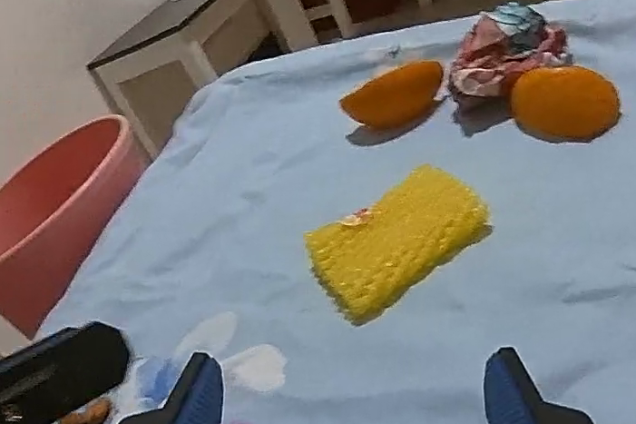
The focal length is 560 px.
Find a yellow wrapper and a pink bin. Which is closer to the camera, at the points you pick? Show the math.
Yellow wrapper: pixel (373, 254), depth ≈ 25.5 cm
Pink bin: pixel (25, 241), depth ≈ 36.1 cm
Depths: 25.5 < 36.1
Closer: yellow wrapper
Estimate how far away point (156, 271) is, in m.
0.331
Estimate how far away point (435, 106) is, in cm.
35.6
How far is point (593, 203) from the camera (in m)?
0.237
